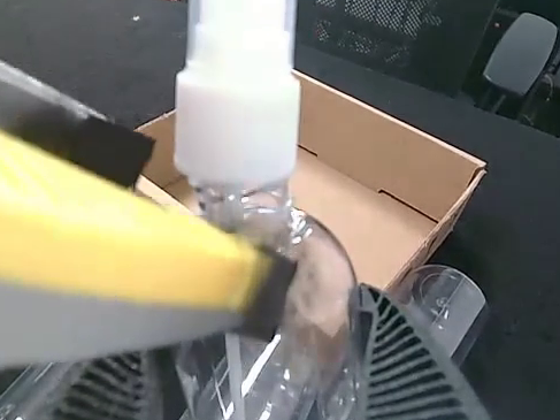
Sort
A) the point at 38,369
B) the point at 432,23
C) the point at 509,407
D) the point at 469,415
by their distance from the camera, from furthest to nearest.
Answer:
the point at 432,23
the point at 509,407
the point at 38,369
the point at 469,415

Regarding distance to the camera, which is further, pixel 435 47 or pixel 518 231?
pixel 435 47

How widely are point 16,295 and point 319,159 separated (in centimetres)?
30.9

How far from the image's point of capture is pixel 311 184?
33.1 cm

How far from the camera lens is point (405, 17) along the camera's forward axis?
0.633 metres

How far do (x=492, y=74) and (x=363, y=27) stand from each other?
23.2 cm

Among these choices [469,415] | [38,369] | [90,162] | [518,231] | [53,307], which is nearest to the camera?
[53,307]

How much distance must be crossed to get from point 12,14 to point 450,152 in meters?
0.371

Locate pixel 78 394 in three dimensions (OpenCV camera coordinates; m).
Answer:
(-0.032, 0.030, 0.084)

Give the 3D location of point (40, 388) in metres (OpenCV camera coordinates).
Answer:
(-0.090, 0.067, 0.196)

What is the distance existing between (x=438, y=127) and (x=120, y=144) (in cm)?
33.1

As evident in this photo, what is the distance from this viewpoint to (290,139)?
92 mm

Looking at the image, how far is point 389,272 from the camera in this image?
0.291 m

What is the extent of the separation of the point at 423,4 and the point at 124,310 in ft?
2.069

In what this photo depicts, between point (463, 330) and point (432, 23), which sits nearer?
point (463, 330)

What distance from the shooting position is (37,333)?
0.190ft

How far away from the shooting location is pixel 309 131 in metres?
0.356

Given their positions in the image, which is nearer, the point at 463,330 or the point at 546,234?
the point at 463,330

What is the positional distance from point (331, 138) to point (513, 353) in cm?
16.6

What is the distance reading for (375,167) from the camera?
332mm

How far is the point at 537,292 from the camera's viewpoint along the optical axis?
29.4 centimetres

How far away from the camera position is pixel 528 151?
0.391 meters

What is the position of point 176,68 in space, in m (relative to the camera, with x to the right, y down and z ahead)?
(-0.081, -0.110, 0.406)
